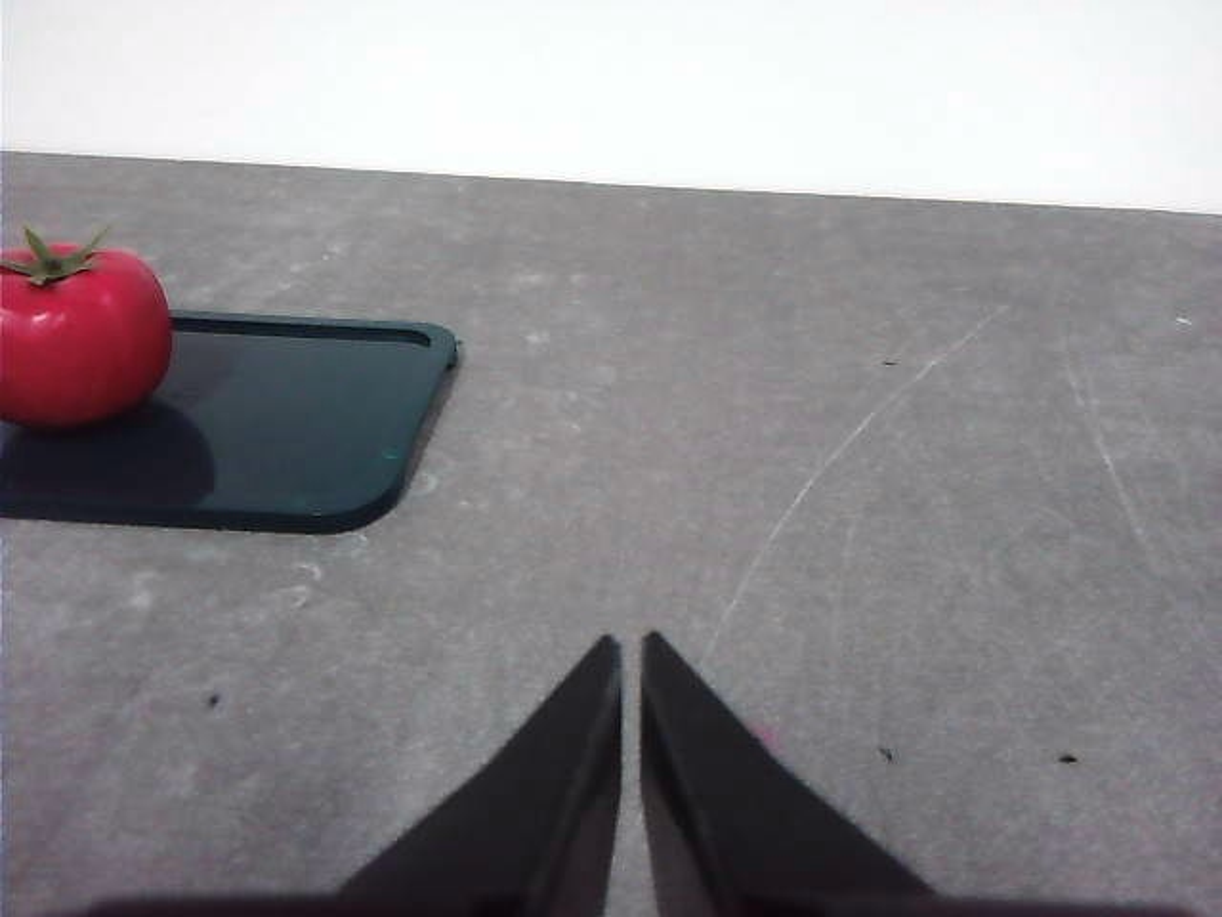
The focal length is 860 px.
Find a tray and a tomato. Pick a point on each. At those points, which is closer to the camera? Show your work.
Tray: pixel (281, 425), depth ~ 36.6 cm
Tomato: pixel (83, 310), depth ~ 32.7 cm
Compare the depths: 32.7 < 36.6
Closer to the camera: tomato
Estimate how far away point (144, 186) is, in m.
0.62
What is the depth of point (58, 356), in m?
0.32
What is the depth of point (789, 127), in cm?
66.0
